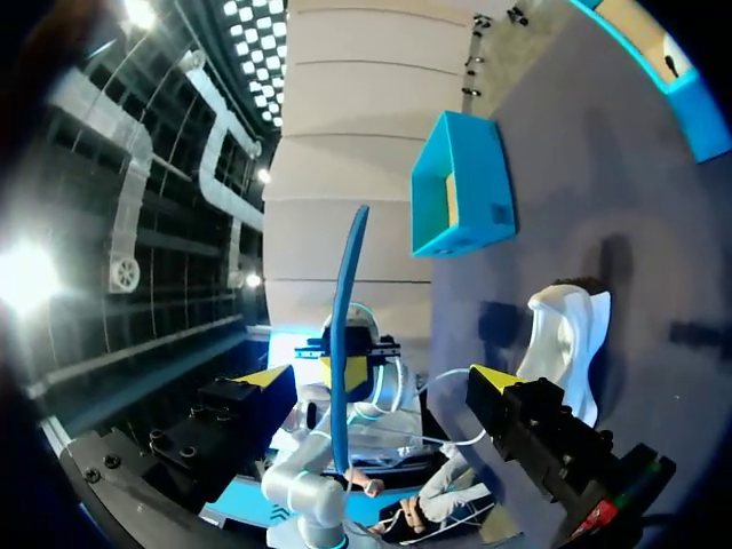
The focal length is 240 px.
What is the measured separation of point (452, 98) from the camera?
6.046 ft

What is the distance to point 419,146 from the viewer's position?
205.9 cm

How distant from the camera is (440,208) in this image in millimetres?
806

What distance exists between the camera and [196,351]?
4.192 m

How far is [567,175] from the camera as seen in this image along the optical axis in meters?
0.279

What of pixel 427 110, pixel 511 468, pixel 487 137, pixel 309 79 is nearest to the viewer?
pixel 511 468

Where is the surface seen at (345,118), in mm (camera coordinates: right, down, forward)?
(-347, -1539, 1885)

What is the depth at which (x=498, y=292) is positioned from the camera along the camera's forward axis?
1.698ft

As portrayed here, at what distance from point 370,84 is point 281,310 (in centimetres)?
226.7

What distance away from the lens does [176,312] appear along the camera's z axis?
374.7 cm

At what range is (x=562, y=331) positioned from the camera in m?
0.275

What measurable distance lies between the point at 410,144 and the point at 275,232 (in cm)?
148.7

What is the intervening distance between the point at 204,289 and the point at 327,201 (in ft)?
16.085

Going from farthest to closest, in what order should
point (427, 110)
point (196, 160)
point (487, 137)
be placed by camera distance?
point (196, 160) → point (427, 110) → point (487, 137)

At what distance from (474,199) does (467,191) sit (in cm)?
2.1

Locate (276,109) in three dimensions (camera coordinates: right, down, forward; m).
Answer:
(-2.640, -4.267, 4.420)

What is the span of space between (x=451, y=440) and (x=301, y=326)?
1.693 metres

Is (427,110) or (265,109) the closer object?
(427,110)

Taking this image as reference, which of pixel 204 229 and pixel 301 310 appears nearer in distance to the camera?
pixel 301 310

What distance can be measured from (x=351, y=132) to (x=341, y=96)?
0.389 m

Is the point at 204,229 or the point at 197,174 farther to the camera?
the point at 204,229

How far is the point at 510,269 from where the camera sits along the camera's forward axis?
46.9 centimetres

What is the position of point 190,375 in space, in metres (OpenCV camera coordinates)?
(-4.314, 2.119, 3.813)
